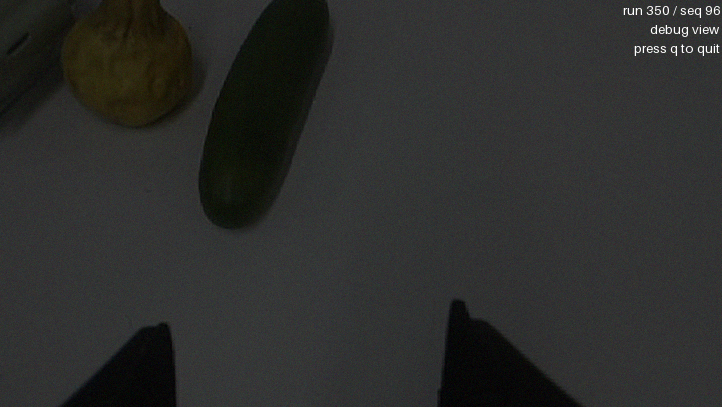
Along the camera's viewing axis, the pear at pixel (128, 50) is 39.7 centimeters out.
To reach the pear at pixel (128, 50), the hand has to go left.
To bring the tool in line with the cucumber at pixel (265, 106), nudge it left.
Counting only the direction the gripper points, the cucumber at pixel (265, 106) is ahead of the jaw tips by 29.0 centimeters.
